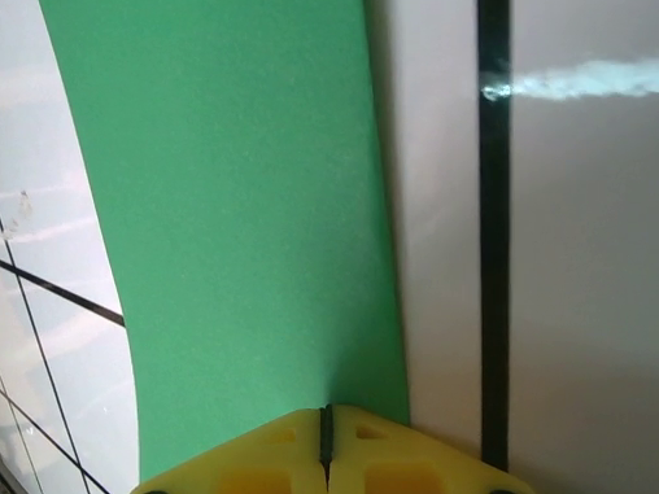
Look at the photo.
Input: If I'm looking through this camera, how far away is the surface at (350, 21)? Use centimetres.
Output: 6.6 cm.
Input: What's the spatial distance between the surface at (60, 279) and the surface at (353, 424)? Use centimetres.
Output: 13.2 cm.
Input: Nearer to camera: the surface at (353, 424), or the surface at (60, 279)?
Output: The surface at (353, 424).
